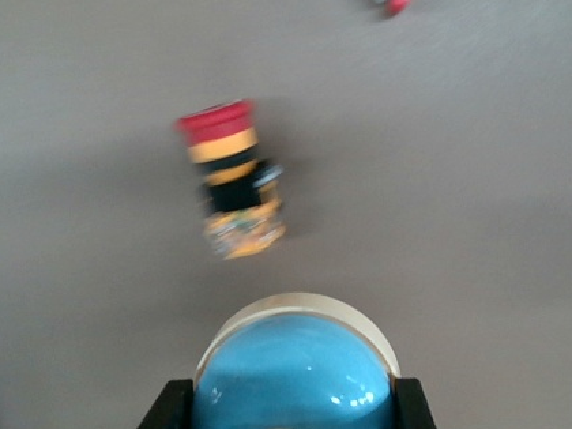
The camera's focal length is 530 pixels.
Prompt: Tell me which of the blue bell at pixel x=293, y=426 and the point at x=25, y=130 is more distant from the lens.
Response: The farther one is the point at x=25, y=130.

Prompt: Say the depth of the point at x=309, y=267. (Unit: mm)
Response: Estimated at 307 mm.

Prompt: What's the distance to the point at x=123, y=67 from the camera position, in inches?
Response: Close to 11.4 in.

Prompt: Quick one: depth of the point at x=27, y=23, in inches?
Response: Its depth is about 11.5 in.

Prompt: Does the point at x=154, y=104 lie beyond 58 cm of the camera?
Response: no

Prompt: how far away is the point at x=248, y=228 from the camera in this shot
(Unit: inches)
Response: Estimated at 10.8 in.

